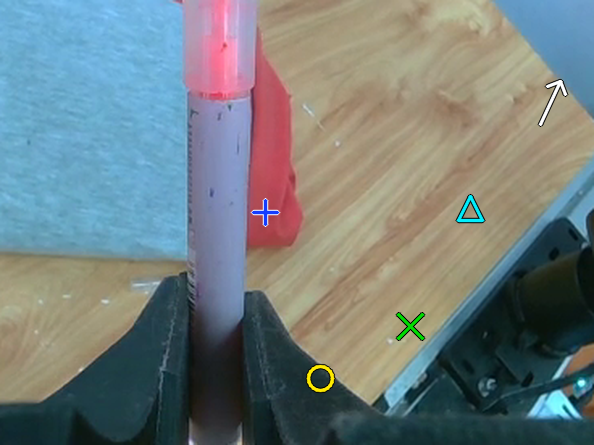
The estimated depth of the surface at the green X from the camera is 435 mm.
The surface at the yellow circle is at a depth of 93 mm.
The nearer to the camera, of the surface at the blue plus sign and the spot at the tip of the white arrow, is the surface at the blue plus sign.
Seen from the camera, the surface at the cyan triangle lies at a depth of 511 mm.
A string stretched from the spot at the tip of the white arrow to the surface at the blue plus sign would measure 408 mm.
